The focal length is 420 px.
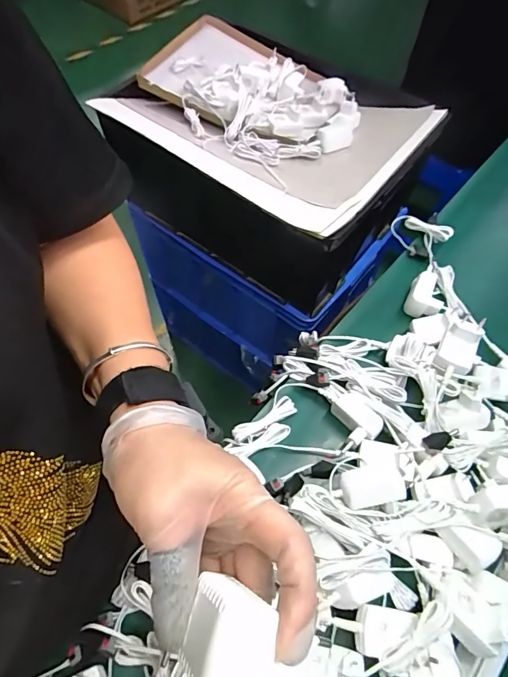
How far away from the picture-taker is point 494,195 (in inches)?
29.63

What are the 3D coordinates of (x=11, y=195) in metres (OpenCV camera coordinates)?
(-0.116, -0.069, 0.201)

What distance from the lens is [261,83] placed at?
0.84 m

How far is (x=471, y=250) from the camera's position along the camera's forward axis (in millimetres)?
725

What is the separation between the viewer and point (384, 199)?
27.87 inches

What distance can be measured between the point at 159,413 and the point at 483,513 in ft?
1.09

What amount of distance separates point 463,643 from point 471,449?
0.582 ft

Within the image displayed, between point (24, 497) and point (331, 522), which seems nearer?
point (24, 497)

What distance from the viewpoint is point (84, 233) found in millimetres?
315

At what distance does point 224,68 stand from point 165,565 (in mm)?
890

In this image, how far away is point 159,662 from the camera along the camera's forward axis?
36.7 centimetres

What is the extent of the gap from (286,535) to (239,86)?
83.4 cm

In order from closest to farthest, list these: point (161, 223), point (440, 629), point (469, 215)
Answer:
1. point (440, 629)
2. point (469, 215)
3. point (161, 223)

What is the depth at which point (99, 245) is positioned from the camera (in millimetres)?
319

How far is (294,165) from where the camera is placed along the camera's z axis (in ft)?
2.43

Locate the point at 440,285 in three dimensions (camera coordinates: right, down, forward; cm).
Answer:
(27.3, -7.8, 61.6)

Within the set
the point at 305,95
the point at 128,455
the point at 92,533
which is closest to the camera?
the point at 128,455

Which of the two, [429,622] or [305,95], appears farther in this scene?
[305,95]

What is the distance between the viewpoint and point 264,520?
201 mm

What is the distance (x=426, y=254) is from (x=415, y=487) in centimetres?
36.5

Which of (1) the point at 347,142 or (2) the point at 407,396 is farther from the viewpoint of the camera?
(1) the point at 347,142

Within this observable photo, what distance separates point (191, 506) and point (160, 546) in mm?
23

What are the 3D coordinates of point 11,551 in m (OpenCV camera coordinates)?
(-0.133, 0.117, 0.231)
